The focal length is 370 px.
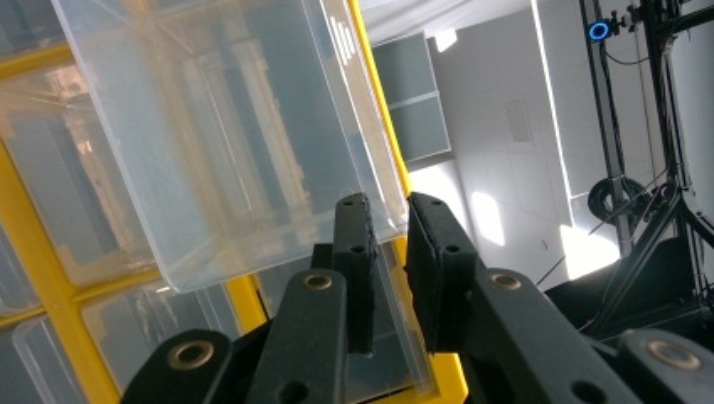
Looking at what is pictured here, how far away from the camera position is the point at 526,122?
242.1 centimetres

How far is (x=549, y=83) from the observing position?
2.078m

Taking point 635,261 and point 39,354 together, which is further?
point 635,261

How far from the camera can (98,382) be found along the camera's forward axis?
0.202m

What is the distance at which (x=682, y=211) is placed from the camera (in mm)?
1275

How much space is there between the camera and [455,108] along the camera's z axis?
120.75 inches

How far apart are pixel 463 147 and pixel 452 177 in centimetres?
37.1

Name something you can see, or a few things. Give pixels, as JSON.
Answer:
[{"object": "clear drawer", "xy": [393, 310]}]

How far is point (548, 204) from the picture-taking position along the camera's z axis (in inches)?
99.00

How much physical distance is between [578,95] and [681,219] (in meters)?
0.916

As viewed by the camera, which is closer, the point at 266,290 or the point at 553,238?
the point at 266,290

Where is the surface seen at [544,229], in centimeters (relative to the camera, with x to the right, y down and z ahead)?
(135.9, 20.3, 262.7)

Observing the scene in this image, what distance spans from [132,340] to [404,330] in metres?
0.156

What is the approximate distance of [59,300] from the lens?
0.636ft

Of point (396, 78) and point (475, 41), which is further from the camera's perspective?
point (475, 41)

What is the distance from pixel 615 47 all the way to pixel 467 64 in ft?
4.465

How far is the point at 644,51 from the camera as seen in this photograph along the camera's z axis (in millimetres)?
1306

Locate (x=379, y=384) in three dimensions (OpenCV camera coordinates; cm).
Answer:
(1.4, 11.2, 22.3)
